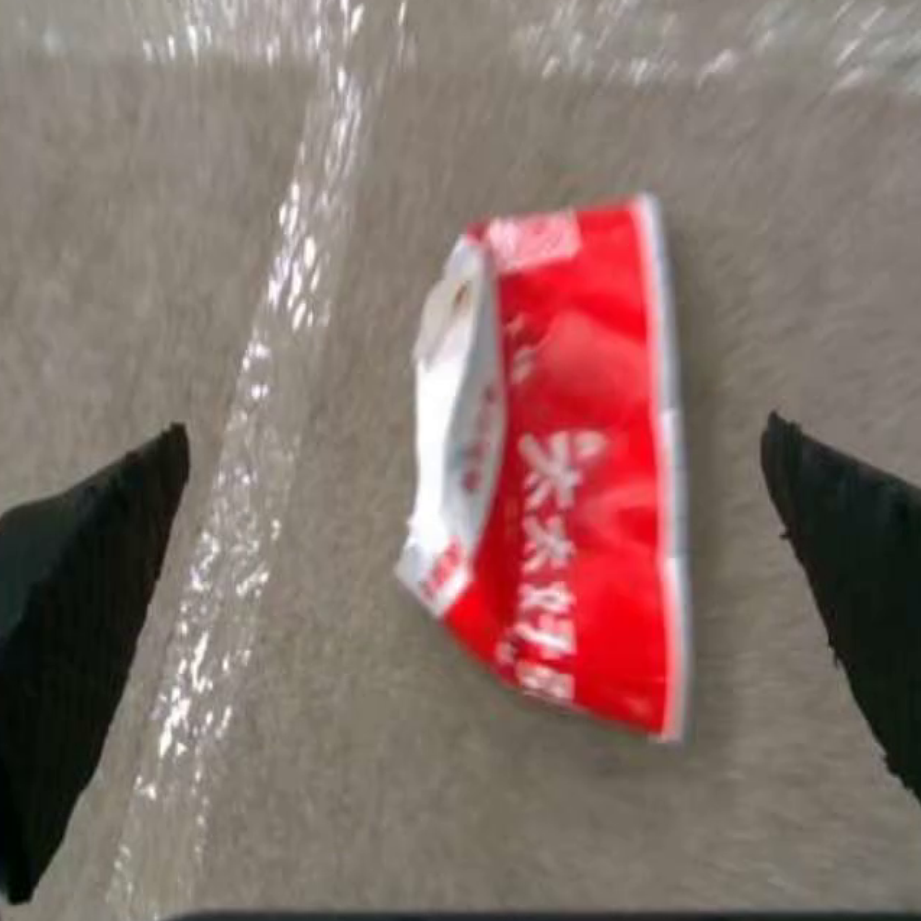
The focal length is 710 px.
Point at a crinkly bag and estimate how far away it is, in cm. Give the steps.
Pixel: (544, 550)
Edges: (418, 475), (683, 467)
Size in pixels = sqrt((683 - 418)**2 + (475 - 467)**2) = 265 px
True size ~ 9.7 cm
Depth = focal length * true size / size in pixels = 710 * 9.7 / 265 = 26.0 cm
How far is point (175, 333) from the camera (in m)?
0.359
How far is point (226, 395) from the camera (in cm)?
34.3
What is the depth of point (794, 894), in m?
0.240
